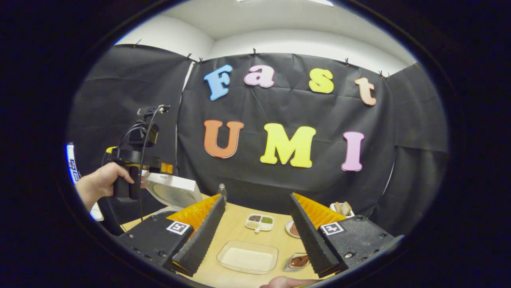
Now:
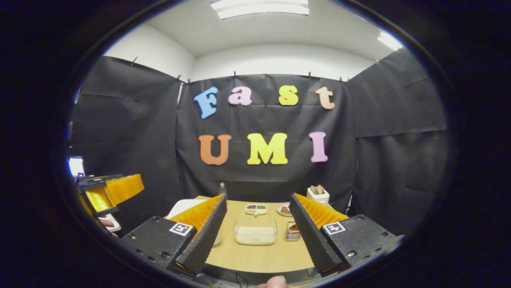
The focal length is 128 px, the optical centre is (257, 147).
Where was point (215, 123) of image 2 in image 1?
[225, 106]
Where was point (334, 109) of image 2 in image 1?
[376, 106]
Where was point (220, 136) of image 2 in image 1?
[230, 122]
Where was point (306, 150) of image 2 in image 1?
[337, 153]
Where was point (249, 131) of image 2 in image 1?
[267, 120]
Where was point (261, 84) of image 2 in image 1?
[287, 64]
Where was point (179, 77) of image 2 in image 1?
[189, 55]
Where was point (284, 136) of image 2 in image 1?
[312, 131]
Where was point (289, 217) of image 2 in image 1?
[296, 239]
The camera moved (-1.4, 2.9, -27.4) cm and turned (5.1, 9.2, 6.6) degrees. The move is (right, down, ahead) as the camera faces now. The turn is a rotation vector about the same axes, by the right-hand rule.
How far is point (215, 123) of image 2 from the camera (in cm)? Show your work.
Match in image 1: (225, 106)
Lens distortion: too large to triangulate
Estimated depth ≈ 115.4 cm
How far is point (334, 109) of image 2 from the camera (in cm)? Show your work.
Match in image 1: (376, 106)
Lens distortion: too large to triangulate
Estimated depth ≈ 108.3 cm
